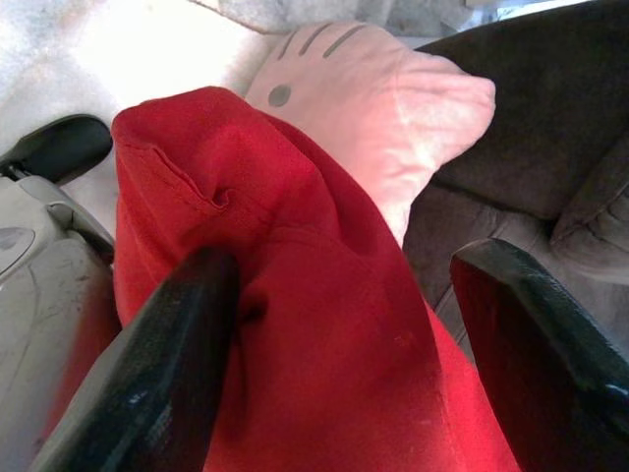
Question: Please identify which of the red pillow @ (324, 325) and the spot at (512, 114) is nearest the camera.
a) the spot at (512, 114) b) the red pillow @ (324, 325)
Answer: b)

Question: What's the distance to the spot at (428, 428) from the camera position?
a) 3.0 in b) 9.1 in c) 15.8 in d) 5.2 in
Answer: a)

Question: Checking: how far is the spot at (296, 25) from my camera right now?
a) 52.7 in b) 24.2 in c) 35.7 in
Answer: b)

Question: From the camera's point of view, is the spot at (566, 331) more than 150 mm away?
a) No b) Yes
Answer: a)

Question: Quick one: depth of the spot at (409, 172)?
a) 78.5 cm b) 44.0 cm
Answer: b)

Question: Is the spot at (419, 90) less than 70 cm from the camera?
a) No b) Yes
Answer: b)

